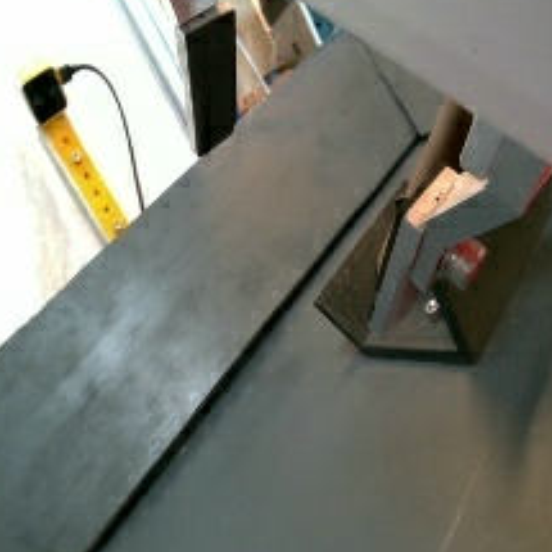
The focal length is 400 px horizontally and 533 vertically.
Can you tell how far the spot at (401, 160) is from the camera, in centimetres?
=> 51.2 centimetres.
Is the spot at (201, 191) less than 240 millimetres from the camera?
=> Nope.
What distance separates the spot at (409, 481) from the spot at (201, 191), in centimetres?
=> 37.8 centimetres.
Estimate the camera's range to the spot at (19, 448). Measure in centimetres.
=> 34.5 centimetres.
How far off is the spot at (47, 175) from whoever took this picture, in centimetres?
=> 52.6 centimetres.
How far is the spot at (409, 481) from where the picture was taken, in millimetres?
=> 178 millimetres.
